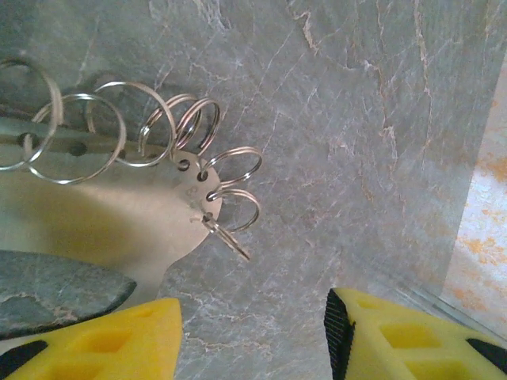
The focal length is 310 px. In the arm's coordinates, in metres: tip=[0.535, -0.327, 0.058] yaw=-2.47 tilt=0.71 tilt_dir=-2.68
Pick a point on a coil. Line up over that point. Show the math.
Coil: pixel (182, 130)
Going straight down, the gripper lands at: (189, 241)
Offset right in the image ≈ 0.005 m (measured parallel to the ground, though from here the point appears left of the landing spot)
Offset up in the image ≈ 0.043 m
Image right, in the arm's axes = (cos(yaw), sin(yaw)) = (cos(-2.47), sin(-2.47)) = (-0.783, -0.622)
Image up, in the arm's axes = (-sin(yaw), cos(yaw)) = (0.622, -0.783)
Move = offset right * image right + offset up * image up = 0.005 * (-0.783, -0.622) + 0.043 * (0.622, -0.783) = (0.023, -0.037) m
New position = tip + move = (0.535, -0.327) + (0.023, -0.037) = (0.558, -0.364) m
Length of the move = sqrt(0.023^2 + (-0.037)^2) = 0.044 m
Lined up already (within 0.02 m)? 0.044 >= 0.02, so no
